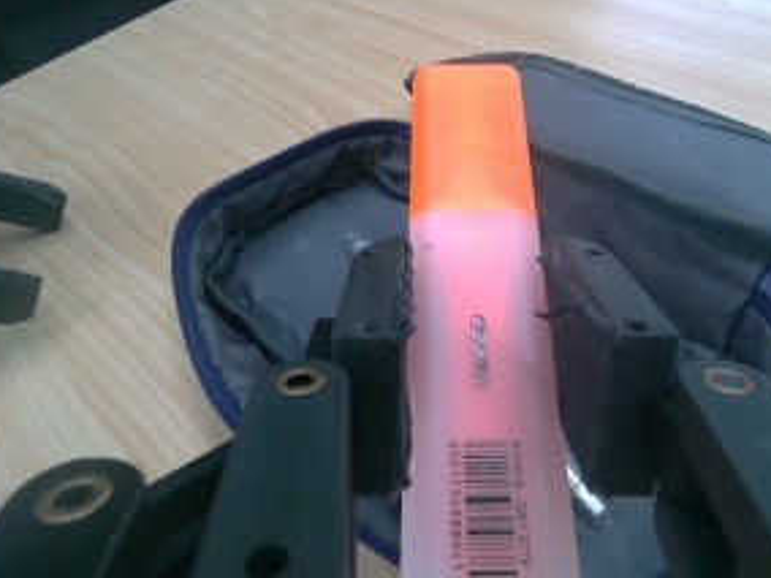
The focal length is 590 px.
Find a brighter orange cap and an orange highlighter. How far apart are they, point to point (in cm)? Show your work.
Brighter orange cap: at (471, 142), depth ≈ 9.6 cm
Orange highlighter: at (487, 506), depth ≈ 6.9 cm
Difference across the image ≈ 4.8 cm
Depth difference = 9.6 - 6.9 = 2.7 cm
Distance = √(difference across the image² + depth difference²) = √(4.8² + 2.7²) = 5.5 cm
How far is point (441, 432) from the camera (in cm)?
7.4
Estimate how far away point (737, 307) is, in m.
0.187
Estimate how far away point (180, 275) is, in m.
0.210
